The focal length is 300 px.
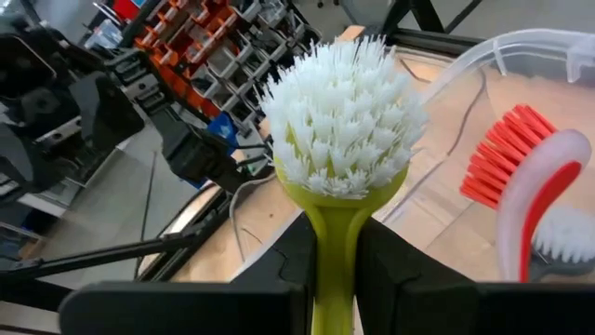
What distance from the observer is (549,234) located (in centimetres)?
19.4

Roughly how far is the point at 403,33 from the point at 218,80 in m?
1.779

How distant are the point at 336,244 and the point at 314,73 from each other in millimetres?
51

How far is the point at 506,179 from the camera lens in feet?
0.578

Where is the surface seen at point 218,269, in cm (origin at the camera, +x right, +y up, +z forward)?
(-13.2, -16.5, 49.5)

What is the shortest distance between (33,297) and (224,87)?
1.748 m

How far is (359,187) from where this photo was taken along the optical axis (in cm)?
8.3

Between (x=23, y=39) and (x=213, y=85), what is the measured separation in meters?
1.912

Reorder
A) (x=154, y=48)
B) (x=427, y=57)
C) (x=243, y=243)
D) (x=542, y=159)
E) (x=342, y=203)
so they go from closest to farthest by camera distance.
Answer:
1. (x=342, y=203)
2. (x=542, y=159)
3. (x=427, y=57)
4. (x=243, y=243)
5. (x=154, y=48)

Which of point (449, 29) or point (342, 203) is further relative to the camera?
point (449, 29)

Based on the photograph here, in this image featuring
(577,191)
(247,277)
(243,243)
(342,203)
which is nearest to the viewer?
(247,277)

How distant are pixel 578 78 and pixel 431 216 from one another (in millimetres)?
178

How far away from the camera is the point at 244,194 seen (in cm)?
55.5

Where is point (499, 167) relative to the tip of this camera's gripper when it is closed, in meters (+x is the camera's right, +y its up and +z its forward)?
(0.112, 0.019, 0.072)

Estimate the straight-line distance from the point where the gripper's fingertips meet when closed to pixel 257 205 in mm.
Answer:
422

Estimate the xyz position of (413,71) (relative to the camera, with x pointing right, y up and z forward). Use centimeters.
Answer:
(16.5, 14.1, 43.1)

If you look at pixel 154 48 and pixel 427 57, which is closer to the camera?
pixel 427 57

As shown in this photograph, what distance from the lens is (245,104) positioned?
84.47 inches

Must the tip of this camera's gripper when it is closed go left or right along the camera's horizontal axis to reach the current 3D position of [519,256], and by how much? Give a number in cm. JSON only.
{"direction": "right", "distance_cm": 11.6}

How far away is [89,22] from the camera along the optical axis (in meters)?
3.710

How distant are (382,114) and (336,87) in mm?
16

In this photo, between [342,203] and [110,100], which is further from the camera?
[110,100]

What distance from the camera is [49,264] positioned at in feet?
1.622

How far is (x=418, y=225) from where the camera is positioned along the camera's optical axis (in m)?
0.303

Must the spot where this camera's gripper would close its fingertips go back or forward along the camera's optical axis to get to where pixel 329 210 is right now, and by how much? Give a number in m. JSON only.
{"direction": "back", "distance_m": 0.024}

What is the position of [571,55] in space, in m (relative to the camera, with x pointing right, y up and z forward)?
(0.129, 0.054, 0.141)

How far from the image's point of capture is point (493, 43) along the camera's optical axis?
0.168 meters
